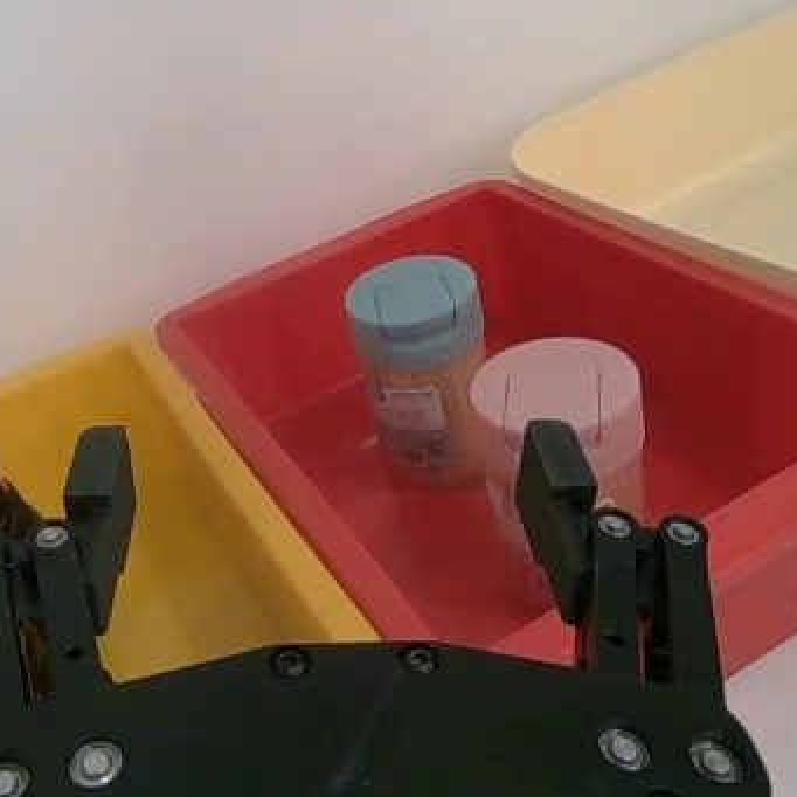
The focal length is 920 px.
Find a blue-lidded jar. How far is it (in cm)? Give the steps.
Position in the image: (414, 309)
Opposite edges: (405, 257), (443, 486)
Span in the image = sqrt((443 - 405)^2 + (486 - 257)^2) = 232 px
True span ≈ 8.6 cm
Distance from the camera = focal length * true span / span in the image = 920 * 8.6 / 232 = 34.1 cm
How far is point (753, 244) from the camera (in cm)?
45.5
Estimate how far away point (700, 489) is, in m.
0.32
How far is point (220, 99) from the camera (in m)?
0.41
